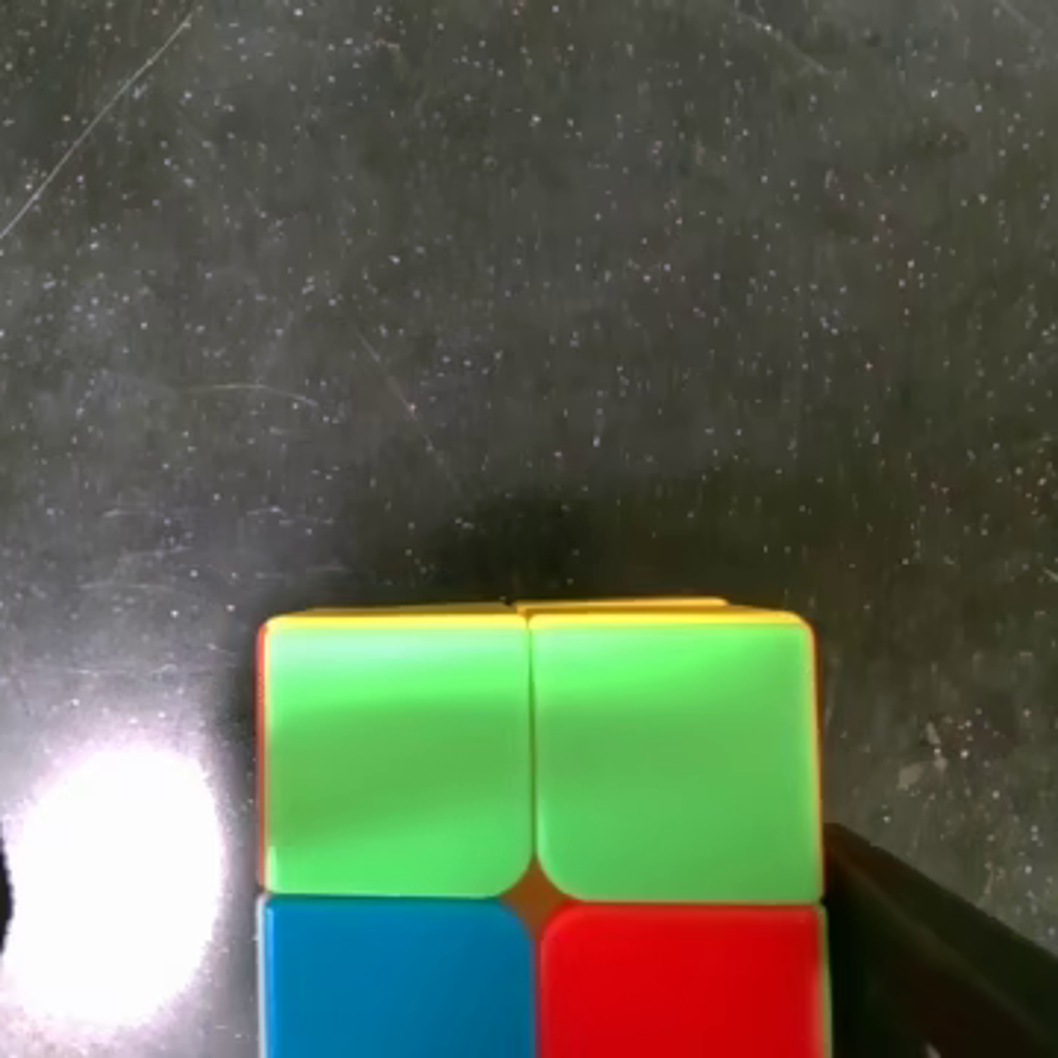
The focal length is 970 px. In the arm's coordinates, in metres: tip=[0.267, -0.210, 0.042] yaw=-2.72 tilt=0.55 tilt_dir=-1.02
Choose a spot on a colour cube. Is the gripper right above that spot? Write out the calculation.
Colour cube: pixel (539, 865)
Spot straight below the gripper: (397, 833)
Offset right in the image ≈ 0.013 m
Offset up in the image ≈ 0.002 m
Image right, in the arm's axes = (cos(yaw), sin(yaw)) = (cos(-2.72), sin(-2.72)) = (-0.912, -0.409)
Image up, in the arm's axes = (-sin(yaw), cos(yaw)) = (0.409, -0.912)
Move = offset right * image right + offset up * image up = 0.013 * (-0.912, -0.409) + 0.002 * (0.409, -0.912) = (-0.011, -0.007) m
Goal = tip + move = (0.267, -0.210) + (-0.011, -0.007) = (0.256, -0.217) m
Distance to move = sqrt((-0.011)^2 + (-0.007)^2) = 0.013 m
Lined up (within 0.02 m)? 0.013 < 0.02, so yes
